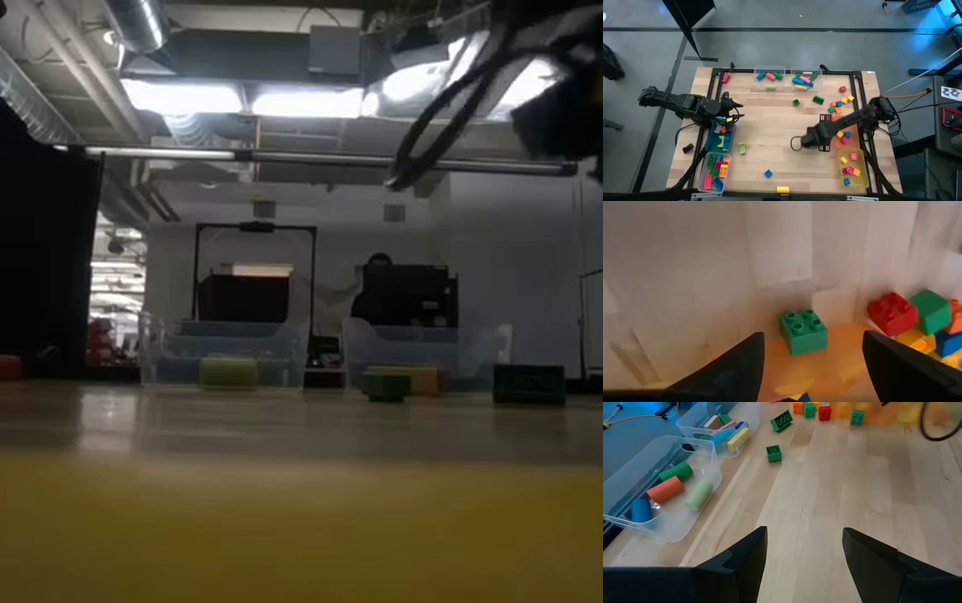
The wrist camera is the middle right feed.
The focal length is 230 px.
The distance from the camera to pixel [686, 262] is 15.7 cm.
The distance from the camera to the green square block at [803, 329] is 18.3 cm.
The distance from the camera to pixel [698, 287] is 16.8 cm.
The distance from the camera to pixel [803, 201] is 15.8 cm.
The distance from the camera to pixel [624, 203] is 13.2 cm.
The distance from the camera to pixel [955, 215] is 20.0 cm.
